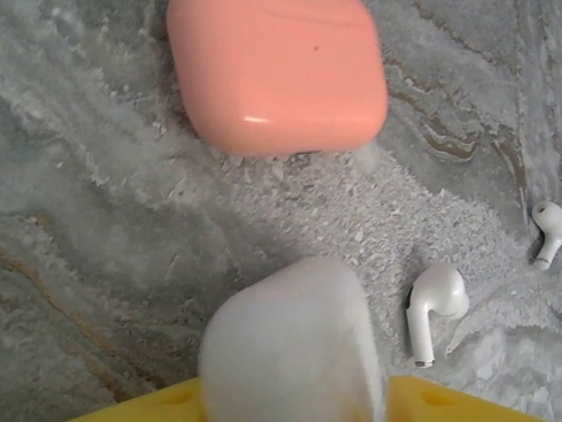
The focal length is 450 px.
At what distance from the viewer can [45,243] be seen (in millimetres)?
90

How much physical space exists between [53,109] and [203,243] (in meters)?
0.043

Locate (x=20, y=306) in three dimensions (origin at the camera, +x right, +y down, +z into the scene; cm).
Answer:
(-4.9, 1.8, 8.5)

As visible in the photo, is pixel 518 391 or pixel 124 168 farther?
pixel 518 391

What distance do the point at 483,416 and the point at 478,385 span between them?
0.366 ft

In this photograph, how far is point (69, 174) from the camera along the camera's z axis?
0.094 meters

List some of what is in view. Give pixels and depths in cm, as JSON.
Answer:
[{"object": "closed coral case", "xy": [277, 59], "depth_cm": 10.6}, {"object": "white case", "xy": [289, 359], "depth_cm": 6.9}, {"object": "marble table", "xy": [31, 220], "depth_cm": 8.9}]

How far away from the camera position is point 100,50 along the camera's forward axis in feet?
0.336

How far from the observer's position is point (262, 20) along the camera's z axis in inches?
4.13

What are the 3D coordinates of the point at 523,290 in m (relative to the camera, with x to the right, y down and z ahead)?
(0.106, 0.035, 0.193)

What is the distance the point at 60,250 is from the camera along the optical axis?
0.091 meters

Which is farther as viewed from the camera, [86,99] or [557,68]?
[557,68]

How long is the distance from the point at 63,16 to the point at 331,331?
0.283 ft

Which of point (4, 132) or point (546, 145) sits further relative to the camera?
point (546, 145)

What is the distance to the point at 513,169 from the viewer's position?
20.3 cm

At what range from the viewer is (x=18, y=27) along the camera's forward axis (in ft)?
0.306

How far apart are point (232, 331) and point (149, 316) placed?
1.31 inches

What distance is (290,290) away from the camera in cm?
7.8
